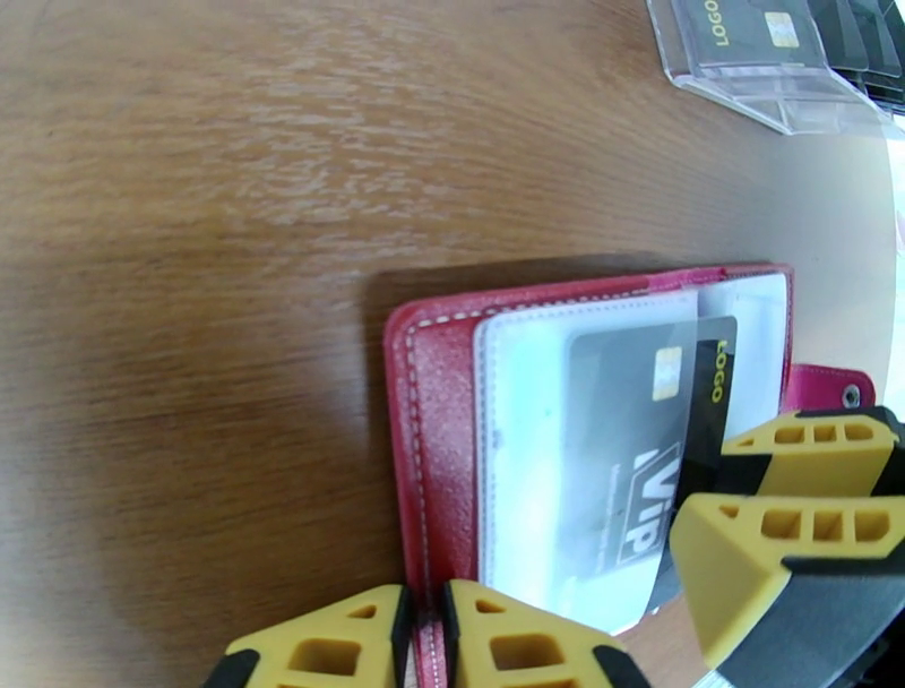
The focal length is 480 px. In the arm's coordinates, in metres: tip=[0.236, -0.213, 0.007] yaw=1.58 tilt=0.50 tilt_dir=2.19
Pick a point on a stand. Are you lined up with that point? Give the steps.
Stand: pixel (769, 68)
Where the gripper would land: (442, 587)
Offset right in the image ≈ 0.082 m
Offset up in the image ≈ 0.123 m
Image right, in the arm's axes = (cos(yaw), sin(yaw)) = (cos(1.58), sin(1.58)) = (-0.009, 1.000)
Image up, in the arm's axes = (-sin(yaw), cos(yaw)) = (-1.000, -0.009)
Move = offset right · image right + offset up · image up = 0.082 · (-0.009, 1.000) + 0.123 · (-1.000, -0.009) = (-0.124, 0.081) m
Target = tip + move = (0.236, -0.213) + (-0.124, 0.081) = (0.112, -0.132) m
Distance to move = √((-0.124)² + 0.081²) = 0.148 m
Lined up (within 0.02 m)? 0.148 ≥ 0.02, so no
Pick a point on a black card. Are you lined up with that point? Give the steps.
Black card: pixel (713, 419)
Where the gripper would land: (442, 587)
Offset right in the image ≈ 0.069 m
Offset up in the image ≈ 0.030 m
Image right, in the arm's axes = (cos(yaw), sin(yaw)) = (cos(1.58), sin(1.58)) = (-0.009, 1.000)
Image up, in the arm's axes = (-sin(yaw), cos(yaw)) = (-1.000, -0.009)
Move = offset right · image right + offset up · image up = 0.069 · (-0.009, 1.000) + 0.030 · (-1.000, -0.009) = (-0.031, 0.069) m
Target = tip + move = (0.236, -0.213) + (-0.031, 0.069) = (0.205, -0.144) m
Distance to move = √((-0.031)² + 0.069²) = 0.076 m
Lined up (within 0.02 m)? 0.076 ≥ 0.02, so no
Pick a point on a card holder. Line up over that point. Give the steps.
Card holder: pixel (436, 453)
Where the gripper would land: (442, 587)
Offset right in the image ≈ -0.005 m
Offset up in the image ≈ 0.034 m
Image right, in the arm's axes = (cos(yaw), sin(yaw)) = (cos(1.58), sin(1.58)) = (-0.009, 1.000)
Image up, in the arm's axes = (-sin(yaw), cos(yaw)) = (-1.000, -0.009)
Move = offset right · image right + offset up · image up = -0.005 · (-0.009, 1.000) + 0.034 · (-1.000, -0.009) = (-0.034, -0.005) m
Target = tip + move = (0.236, -0.213) + (-0.034, -0.005) = (0.202, -0.218) m
Distance to move = √((-0.034)² + (-0.005)²) = 0.034 m
Lined up before moving (within 0.02 m)? 0.034 ≥ 0.02, so no
